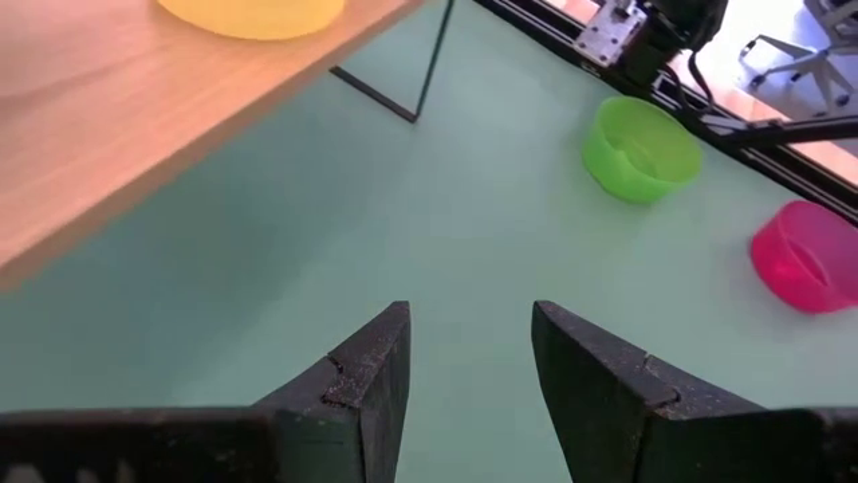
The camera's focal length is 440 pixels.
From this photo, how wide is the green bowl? ~11.9 cm
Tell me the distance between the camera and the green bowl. ~49.2 cm
